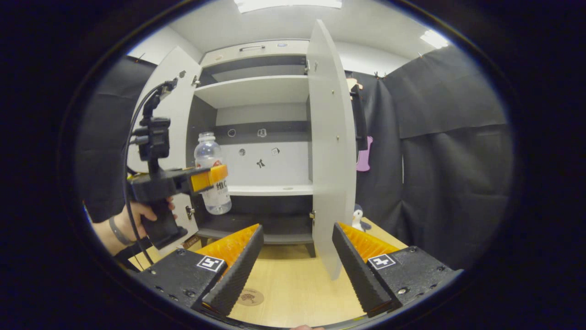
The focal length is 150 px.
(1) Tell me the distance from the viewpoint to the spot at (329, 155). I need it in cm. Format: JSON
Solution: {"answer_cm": 29.9}
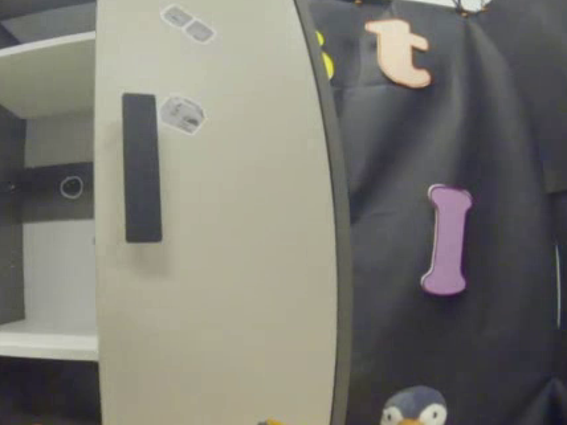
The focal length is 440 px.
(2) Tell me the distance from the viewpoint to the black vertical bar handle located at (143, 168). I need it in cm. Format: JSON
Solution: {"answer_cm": 38.1}
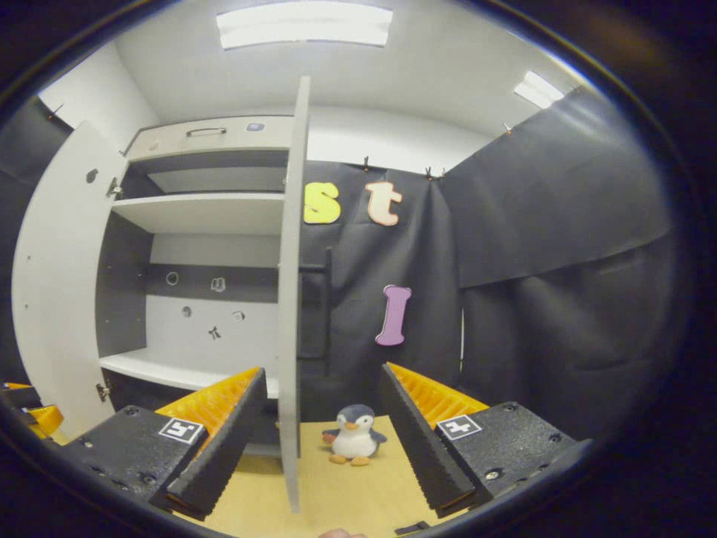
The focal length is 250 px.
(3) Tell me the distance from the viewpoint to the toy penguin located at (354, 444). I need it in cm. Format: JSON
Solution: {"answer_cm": 51.0}
